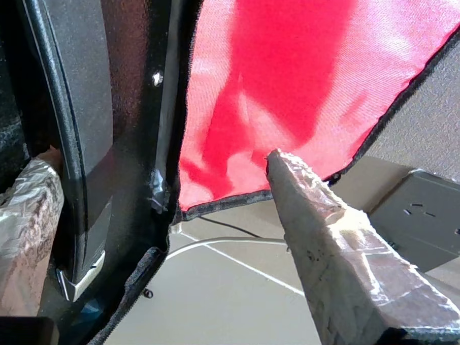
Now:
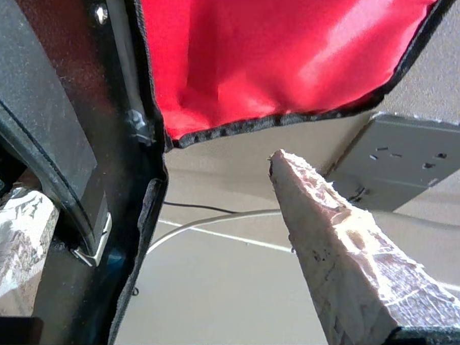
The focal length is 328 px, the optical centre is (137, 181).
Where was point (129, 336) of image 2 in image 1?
[134, 331]
